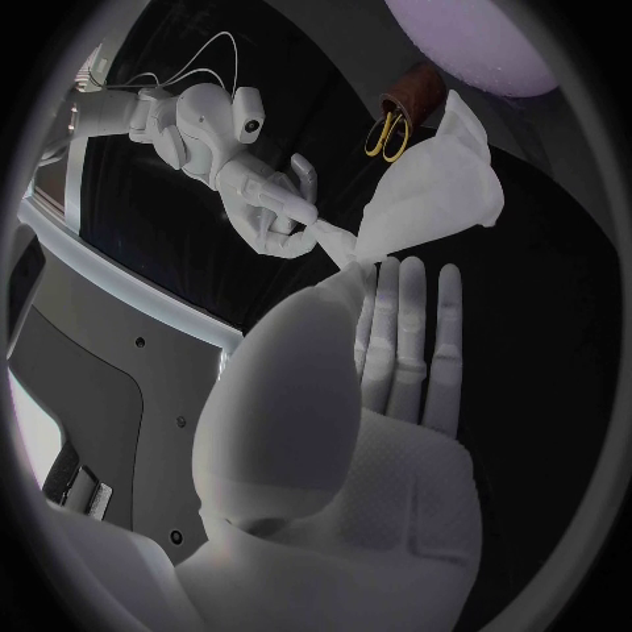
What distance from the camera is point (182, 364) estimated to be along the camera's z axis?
1.054m

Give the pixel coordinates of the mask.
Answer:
(427, 191)

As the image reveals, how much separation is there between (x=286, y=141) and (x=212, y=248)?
2.380ft

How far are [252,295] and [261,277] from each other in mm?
161

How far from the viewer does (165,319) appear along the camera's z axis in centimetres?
106.5

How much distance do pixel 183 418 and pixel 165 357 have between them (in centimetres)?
36.3

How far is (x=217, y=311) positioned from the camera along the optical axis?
4.503 ft

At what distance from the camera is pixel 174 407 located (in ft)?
2.964

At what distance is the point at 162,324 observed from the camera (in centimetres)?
103.8

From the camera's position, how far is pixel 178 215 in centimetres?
87.6

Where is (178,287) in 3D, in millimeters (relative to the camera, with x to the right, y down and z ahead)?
(-1118, -192, 1169)

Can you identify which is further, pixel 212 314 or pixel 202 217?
pixel 212 314

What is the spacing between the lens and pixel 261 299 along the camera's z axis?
1347 millimetres

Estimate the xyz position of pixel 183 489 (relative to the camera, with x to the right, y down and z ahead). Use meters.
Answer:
(-0.841, 0.859, 0.728)

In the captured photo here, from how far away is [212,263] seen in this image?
44.37 inches

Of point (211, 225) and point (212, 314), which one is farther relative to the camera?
point (212, 314)

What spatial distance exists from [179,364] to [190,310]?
37.0cm
